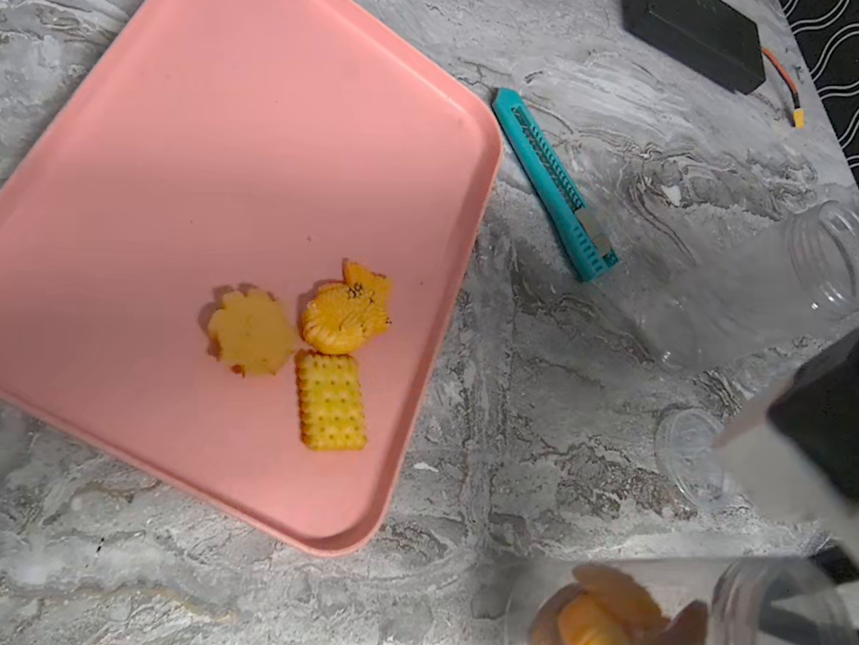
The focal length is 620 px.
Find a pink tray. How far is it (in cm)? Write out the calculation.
Position in the image: (157, 126)
Endpoints: (58, 114), (425, 391)
Size in pixels = sqrt((425 - 58)^2 + (391 - 114)^2) = 460 px
Actual size ≈ 22.4 cm
Distance from the camera = focal length * actual size / size in pixels = 620 * 22.4 / 460 = 30.2 cm
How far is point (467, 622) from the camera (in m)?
0.323
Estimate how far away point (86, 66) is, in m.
0.319
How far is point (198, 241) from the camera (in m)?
0.315
